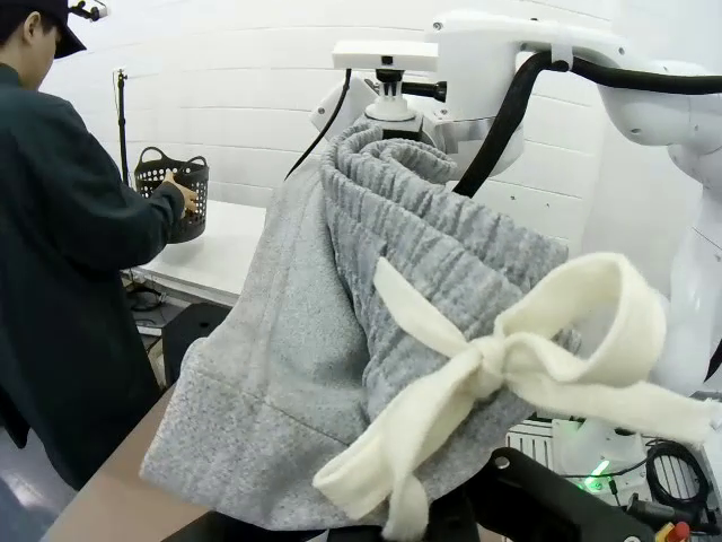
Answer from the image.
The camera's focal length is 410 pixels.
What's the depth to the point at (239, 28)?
The point at (239, 28) has a depth from the camera of 5.0 ft.
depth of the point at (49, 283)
In camera coordinates, the point at (49, 283) has a depth of 1.5 ft.
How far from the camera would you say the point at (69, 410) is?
In this image, the depth of the point at (69, 410) is roughly 1.6 ft.
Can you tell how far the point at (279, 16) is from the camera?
The camera sees the point at (279, 16) at a depth of 4.8 ft.
